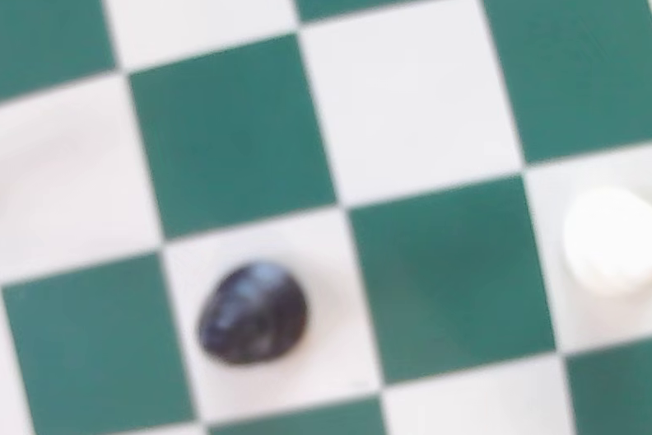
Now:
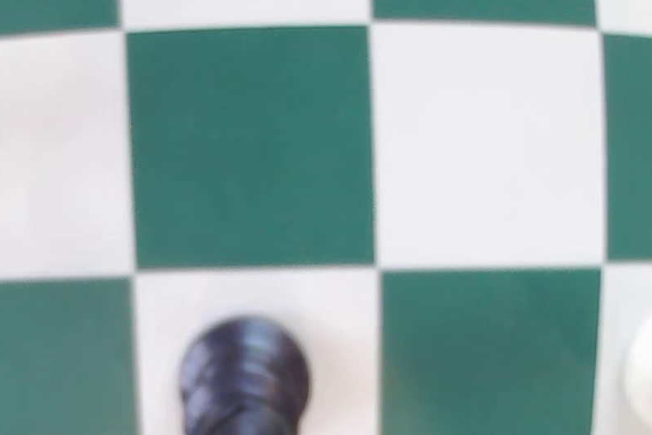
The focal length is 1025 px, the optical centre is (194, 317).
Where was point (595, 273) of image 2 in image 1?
[518, 177]
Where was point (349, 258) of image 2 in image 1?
[320, 204]
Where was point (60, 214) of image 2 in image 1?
[102, 211]
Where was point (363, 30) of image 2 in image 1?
[294, 36]
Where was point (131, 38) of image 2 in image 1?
[130, 77]
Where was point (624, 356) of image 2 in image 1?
[560, 240]
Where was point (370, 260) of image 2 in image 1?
[336, 202]
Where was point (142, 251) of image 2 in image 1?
[166, 228]
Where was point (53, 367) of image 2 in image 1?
[114, 329]
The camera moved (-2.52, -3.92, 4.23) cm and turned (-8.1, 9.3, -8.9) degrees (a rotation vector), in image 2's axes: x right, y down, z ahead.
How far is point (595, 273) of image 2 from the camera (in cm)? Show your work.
In image 1: (518, 177)
Lens distortion: too large to triangulate
Depth ~ 14.9 cm
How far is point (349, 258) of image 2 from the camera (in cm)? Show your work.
In image 1: (320, 204)
Lens distortion: small
Without the rotation = (320, 204) rotated by (8.1, -9.3, 8.9) degrees = (182, 64)
Parallax in y = 64 - 258 = -194 px
Pixels from centre = 64 - 317 = -253 px
Depth = (focal length * move down - pixels from centre * move ahead) / parallax = (1025 * (-3.92) - (-253) * 4.23) / (-194) = (-4018 - (-1070.19)) / (-194) = -2947.81 / (-194) = 15.2 cm
